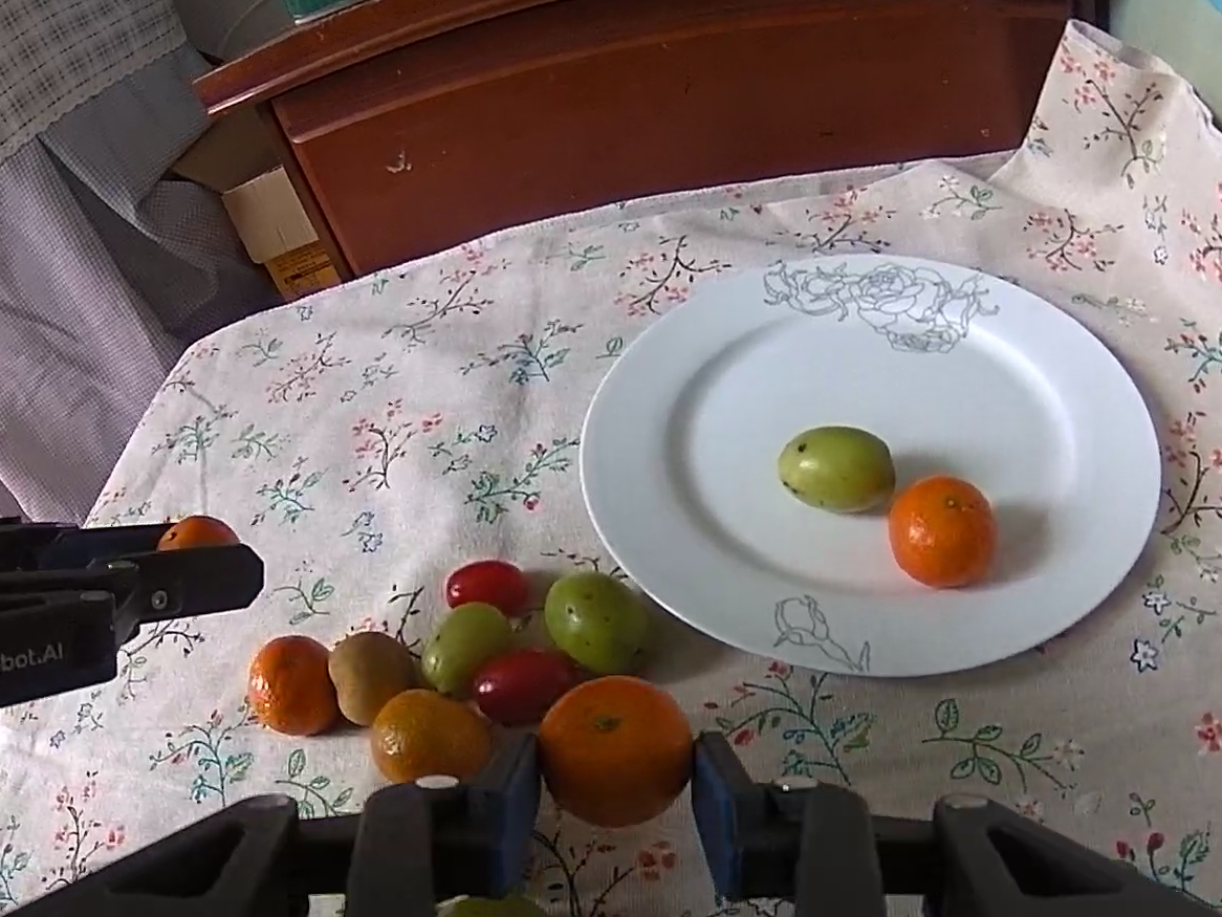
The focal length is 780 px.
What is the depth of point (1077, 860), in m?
0.069
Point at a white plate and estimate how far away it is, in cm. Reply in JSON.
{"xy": [624, 449], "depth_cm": 27.3}
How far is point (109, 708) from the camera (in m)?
0.279
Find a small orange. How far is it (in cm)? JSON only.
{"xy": [943, 532], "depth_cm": 20.1}
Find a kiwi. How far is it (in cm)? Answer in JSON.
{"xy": [372, 676], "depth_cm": 22.9}
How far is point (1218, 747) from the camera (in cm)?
16.3
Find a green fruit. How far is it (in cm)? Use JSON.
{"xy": [835, 470], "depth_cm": 22.9}
